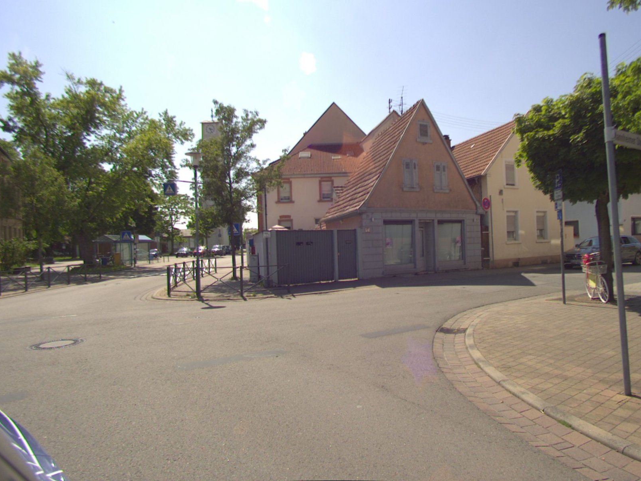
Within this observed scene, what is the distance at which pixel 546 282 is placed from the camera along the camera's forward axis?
43.2ft

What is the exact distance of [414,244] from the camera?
682 inches

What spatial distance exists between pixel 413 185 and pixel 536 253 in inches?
349

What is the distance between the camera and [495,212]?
19496mm

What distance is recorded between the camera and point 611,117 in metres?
3.76

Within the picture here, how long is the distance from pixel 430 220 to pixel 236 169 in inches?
378

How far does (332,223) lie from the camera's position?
20775mm

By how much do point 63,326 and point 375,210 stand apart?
11346 millimetres

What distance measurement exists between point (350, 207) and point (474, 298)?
794 cm

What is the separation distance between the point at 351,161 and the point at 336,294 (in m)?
24.7

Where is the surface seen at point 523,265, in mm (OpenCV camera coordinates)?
(10568, 1250, 20269)

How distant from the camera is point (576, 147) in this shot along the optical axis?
8.17 metres

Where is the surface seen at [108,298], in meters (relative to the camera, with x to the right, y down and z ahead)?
(-7.39, 1.96, 14.38)

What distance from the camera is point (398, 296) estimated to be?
11.2 m

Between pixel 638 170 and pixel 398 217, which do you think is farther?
pixel 398 217

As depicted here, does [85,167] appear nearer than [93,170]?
Yes

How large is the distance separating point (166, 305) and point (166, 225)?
73.5 m

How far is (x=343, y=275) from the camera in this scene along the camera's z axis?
1577 cm

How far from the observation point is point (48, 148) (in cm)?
3272

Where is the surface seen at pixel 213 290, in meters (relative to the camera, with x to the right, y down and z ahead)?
(-3.90, 1.78, 14.82)

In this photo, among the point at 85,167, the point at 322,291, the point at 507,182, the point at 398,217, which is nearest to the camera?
the point at 322,291

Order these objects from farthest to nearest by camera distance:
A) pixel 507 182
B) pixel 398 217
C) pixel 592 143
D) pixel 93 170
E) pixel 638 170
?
pixel 93 170
pixel 507 182
pixel 398 217
pixel 638 170
pixel 592 143

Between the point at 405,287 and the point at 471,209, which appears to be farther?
the point at 471,209
